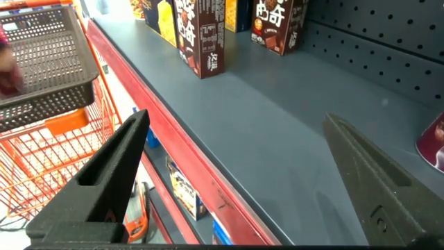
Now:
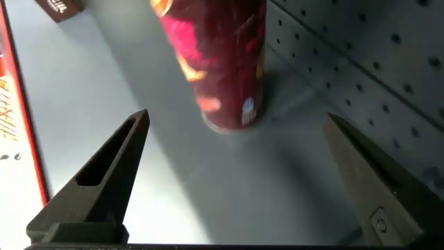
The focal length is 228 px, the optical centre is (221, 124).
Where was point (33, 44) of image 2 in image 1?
[171, 85]
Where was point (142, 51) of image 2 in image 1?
[300, 93]
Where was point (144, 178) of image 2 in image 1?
hidden
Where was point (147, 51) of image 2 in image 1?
[306, 93]
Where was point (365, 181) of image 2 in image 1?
on the gripper
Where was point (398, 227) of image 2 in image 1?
on the gripper
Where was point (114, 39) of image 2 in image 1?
[263, 84]
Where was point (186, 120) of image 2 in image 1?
[393, 148]
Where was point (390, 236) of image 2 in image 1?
on the gripper
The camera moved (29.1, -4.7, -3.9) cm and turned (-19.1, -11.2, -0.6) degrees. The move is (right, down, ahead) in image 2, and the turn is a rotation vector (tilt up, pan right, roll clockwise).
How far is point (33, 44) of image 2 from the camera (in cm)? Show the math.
In image 1: (171, 85)
Lens distortion: small
Corrected for the turn = (171, 85) rotated by (19.1, 11.2, 0.6) degrees = (214, 0)
Disparity in x = 214 - 33 = 181 px
Pixels from centre = 214 - 221 = -7 px
Depth = (focal length × move right - pixels from centre × move ahead) / disparity = (228 × 29.1 - (-7) × (-3.9)) / 181 = (6634.8 - 27.3) / 181 = 6607.5 / 181 = 36.5 cm
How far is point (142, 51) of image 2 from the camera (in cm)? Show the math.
In image 1: (300, 93)
Lens distortion: small
Corrected for the turn = (300, 93) rotated by (19.1, 11.2, 0.6) degrees = (369, 2)
Disparity in x = 369 - 142 = 227 px
Pixels from centre = 369 - 221 = 148 px
Depth = (focal length × move right - pixels from centre × move ahead) / disparity = (228 × 29.1 - 148 × (-3.9)) / 227 = (6634.8 - (-577.2)) / 227 = 7212 / 227 = 31.8 cm
